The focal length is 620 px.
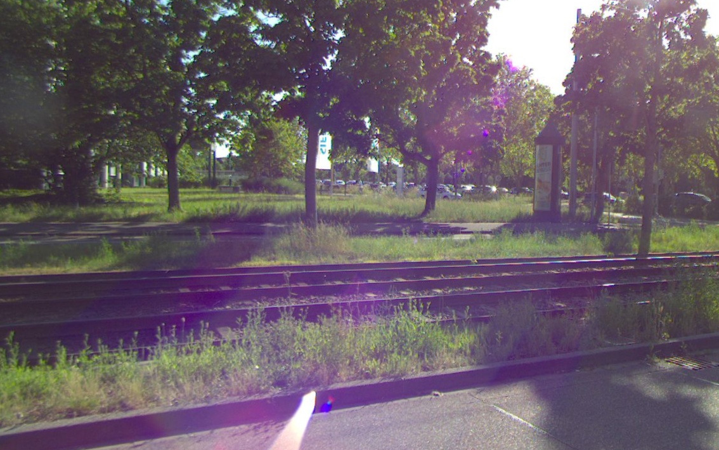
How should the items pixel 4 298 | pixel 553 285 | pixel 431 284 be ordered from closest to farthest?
pixel 4 298
pixel 553 285
pixel 431 284

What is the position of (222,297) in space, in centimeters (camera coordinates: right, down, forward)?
(-196, 102, 949)

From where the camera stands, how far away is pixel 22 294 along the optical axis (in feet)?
32.1

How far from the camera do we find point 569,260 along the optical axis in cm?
1450

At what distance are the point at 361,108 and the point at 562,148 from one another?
25.7 metres

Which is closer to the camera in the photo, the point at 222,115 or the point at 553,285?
the point at 553,285

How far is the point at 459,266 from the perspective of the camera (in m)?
13.2

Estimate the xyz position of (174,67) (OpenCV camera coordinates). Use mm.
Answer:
(-6724, -5571, 23862)

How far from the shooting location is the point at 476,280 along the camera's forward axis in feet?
37.5

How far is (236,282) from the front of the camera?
439 inches

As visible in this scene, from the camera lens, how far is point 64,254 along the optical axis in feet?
40.2

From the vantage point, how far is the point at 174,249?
1256 cm

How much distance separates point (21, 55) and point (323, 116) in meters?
18.5

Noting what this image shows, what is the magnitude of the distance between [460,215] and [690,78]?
13256 millimetres

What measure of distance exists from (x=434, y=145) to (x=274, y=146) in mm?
23252

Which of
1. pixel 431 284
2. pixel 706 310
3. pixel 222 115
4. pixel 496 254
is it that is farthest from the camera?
pixel 222 115

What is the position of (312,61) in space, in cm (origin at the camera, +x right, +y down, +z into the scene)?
(-101, -348, 1400)

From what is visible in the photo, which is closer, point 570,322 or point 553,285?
point 570,322

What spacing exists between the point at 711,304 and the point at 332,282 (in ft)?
18.7

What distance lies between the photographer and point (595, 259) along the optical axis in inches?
582

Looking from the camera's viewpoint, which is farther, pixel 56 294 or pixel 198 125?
pixel 198 125

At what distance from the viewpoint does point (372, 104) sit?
13835 mm

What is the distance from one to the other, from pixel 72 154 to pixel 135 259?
17154 mm
